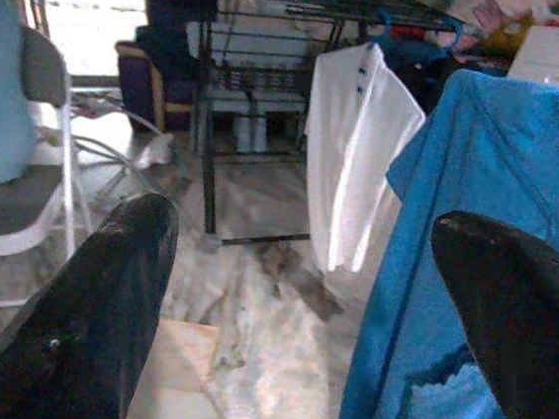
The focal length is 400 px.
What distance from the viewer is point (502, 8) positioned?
127.2 centimetres

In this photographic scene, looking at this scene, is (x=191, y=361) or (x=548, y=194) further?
(x=191, y=361)

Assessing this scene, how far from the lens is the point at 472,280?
0.279 feet

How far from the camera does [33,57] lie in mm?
887

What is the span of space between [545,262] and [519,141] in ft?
0.969

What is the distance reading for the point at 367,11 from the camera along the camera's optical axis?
837 millimetres

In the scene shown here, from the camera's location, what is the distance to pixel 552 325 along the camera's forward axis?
6.4cm

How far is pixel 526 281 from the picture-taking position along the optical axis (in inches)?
2.77

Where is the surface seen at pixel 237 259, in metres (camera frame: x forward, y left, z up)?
(1.348, 0.139, -0.166)

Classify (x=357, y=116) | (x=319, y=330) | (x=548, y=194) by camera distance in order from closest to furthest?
1. (x=548, y=194)
2. (x=357, y=116)
3. (x=319, y=330)

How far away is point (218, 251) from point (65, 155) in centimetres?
60.5

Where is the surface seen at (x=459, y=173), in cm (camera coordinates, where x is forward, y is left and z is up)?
(37.9, -17.1, 3.4)

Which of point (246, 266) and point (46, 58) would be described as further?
point (246, 266)

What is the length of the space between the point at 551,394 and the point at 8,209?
937mm

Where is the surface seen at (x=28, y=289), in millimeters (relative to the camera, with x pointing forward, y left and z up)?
(1118, 698, -221)

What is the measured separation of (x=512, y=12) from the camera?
4.153ft

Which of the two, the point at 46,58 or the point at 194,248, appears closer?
the point at 46,58

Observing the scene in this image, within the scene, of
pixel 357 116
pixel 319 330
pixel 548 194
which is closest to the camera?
pixel 548 194

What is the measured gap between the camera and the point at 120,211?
86mm

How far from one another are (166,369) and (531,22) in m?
1.509

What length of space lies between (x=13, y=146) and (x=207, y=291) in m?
0.626

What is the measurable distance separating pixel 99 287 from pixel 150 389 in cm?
98.3

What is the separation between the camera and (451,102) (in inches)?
15.24
